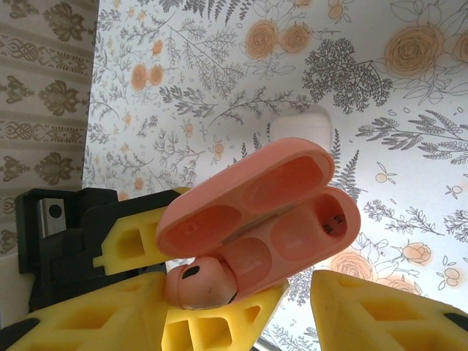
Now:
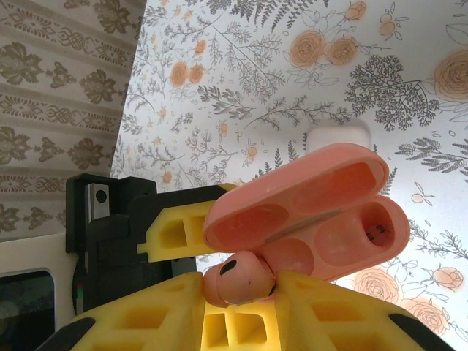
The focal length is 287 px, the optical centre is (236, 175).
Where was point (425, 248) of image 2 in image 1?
[393, 226]
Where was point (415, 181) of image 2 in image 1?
[377, 161]
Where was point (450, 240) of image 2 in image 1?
[416, 216]
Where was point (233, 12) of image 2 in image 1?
[186, 8]
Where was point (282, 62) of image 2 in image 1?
[239, 55]
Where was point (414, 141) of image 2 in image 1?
[373, 121]
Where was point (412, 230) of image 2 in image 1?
[379, 210]
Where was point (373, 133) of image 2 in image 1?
[333, 118]
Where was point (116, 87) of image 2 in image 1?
[79, 96]
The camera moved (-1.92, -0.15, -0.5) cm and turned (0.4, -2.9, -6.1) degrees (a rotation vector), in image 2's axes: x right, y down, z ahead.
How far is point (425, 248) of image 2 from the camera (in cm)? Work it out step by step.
In image 1: (393, 226)
Lens distortion: small
Corrected for the turn = (393, 226) rotated by (-0.4, 2.9, 6.1) degrees = (406, 247)
Disparity in x = 406 - 425 = -19 px
Pixels from centre = 406 - 236 = 170 px
Depth = (focal length * move right - pixels from centre * move ahead) / disparity = (287 * (-1.92) - 170 * (-0.5)) / (-19) = (-551.04 - (-85)) / (-19) = -466.04 / (-19) = 24.5 cm
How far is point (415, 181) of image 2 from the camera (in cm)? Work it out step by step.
In image 1: (377, 161)
Lens distortion: small
Corrected for the turn = (377, 161) rotated by (-0.4, 2.9, 6.1) degrees = (396, 179)
Disparity in x = 396 - 415 = -19 px
Pixels from centre = 396 - 236 = 160 px
Depth = (focal length * move right - pixels from centre * move ahead) / disparity = (287 * (-1.92) - 160 * (-0.5)) / (-19) = (-551.04 - (-80)) / (-19) = -471.04 / (-19) = 24.8 cm
